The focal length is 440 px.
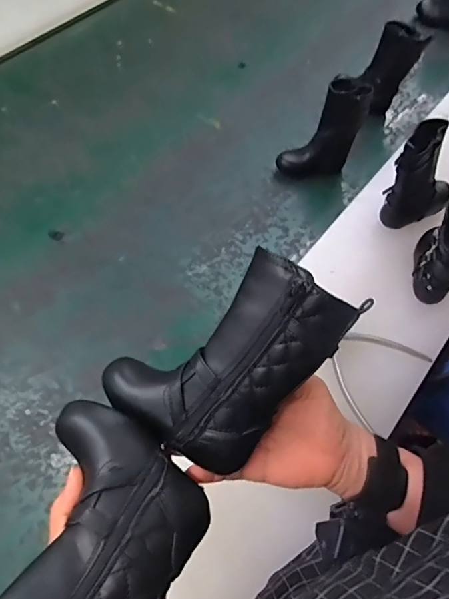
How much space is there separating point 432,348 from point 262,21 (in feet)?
3.149

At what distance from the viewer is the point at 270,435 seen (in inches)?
14.63

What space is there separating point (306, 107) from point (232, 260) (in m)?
0.440

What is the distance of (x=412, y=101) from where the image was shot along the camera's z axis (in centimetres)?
101.8

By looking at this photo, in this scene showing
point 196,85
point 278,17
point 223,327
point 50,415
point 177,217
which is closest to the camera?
point 223,327

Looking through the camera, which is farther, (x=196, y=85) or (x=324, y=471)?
(x=196, y=85)

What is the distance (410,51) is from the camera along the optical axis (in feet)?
2.875

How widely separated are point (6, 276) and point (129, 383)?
1.634 ft

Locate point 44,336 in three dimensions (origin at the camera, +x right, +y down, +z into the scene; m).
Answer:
(-0.281, 0.058, 0.690)

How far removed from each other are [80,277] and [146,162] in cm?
27.6

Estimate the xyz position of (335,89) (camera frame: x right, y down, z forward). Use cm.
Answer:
(19.1, -36.1, 76.4)

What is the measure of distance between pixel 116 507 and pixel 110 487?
0.013 meters

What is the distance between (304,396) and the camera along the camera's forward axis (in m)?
0.364

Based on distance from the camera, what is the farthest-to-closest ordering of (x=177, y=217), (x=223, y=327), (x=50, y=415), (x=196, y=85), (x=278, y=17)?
1. (x=278, y=17)
2. (x=196, y=85)
3. (x=177, y=217)
4. (x=50, y=415)
5. (x=223, y=327)

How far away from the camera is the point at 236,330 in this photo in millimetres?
327

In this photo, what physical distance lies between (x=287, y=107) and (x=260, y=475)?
0.852 meters

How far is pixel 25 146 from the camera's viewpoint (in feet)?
2.974

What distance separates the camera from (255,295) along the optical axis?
0.324 metres

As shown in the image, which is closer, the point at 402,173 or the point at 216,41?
the point at 402,173

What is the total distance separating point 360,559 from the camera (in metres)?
0.323

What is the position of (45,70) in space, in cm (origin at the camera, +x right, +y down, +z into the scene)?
(-40.6, -51.9, 100.4)

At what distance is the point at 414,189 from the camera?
686mm
